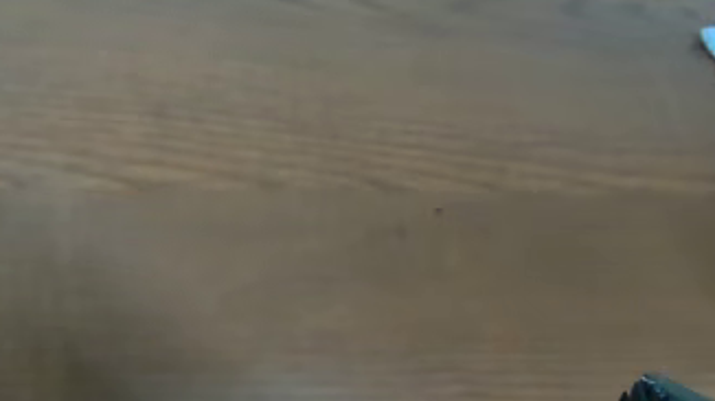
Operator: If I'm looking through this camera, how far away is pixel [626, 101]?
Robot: 679 millimeters
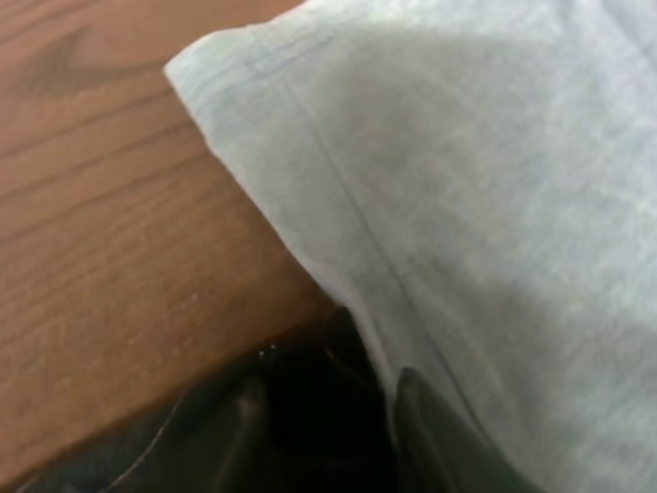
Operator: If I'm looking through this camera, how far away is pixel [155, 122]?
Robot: 150 millimeters
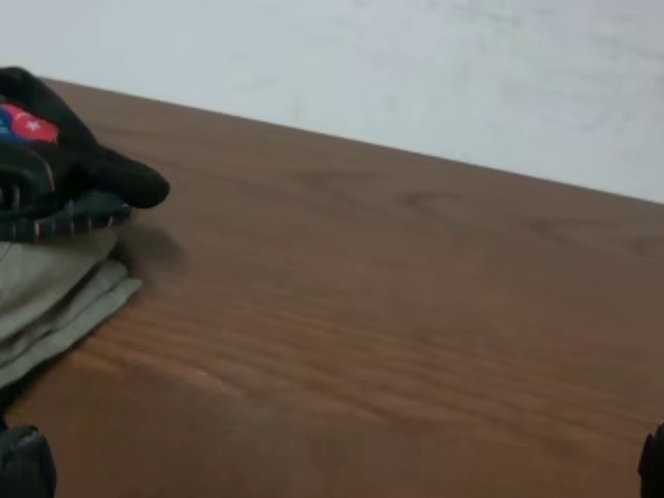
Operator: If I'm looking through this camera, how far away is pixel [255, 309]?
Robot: 379 millimeters
